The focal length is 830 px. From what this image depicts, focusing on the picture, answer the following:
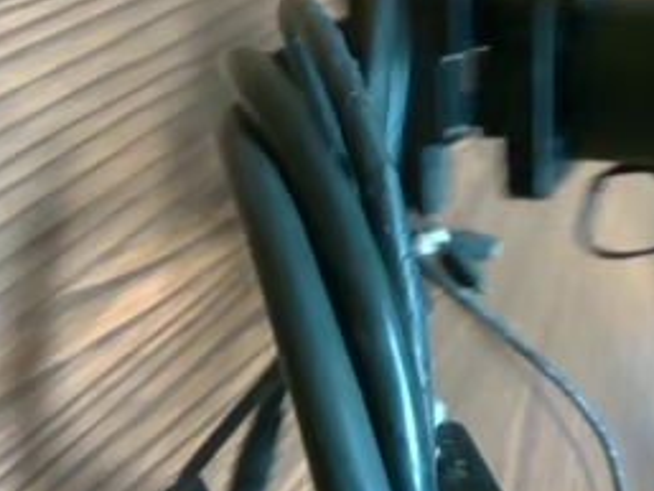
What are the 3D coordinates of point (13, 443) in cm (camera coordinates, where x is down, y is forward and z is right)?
(4.4, 20.0, -6.9)

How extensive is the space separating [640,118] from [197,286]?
14.5cm

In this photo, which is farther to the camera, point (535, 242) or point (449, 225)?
point (535, 242)

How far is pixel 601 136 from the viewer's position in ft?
0.82

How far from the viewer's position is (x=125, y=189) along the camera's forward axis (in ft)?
0.84

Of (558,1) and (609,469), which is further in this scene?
(609,469)

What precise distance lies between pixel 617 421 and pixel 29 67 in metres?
0.39

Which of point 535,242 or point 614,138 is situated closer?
point 614,138

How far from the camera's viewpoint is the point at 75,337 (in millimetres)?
223

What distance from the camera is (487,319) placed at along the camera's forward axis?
403mm

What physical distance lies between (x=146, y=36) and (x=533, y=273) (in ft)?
0.89

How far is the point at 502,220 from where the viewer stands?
1.539 ft

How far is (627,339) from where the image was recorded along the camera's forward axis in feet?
1.81

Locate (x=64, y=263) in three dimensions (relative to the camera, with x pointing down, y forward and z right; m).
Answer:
(0.004, 0.229, -0.068)

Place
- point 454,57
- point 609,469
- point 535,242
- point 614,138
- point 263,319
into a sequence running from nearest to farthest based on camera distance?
point 454,57 → point 614,138 → point 263,319 → point 609,469 → point 535,242

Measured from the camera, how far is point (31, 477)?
0.20 meters

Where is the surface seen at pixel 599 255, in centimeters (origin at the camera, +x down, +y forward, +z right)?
(0.7, 56.3, 19.0)

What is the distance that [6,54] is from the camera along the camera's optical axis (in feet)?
0.79

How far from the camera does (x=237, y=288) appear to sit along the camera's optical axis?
277 millimetres

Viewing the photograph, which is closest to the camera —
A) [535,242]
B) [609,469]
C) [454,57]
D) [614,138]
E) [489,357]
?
[454,57]

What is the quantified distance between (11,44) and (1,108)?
0.075 ft

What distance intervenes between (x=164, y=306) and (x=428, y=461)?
7.29 inches
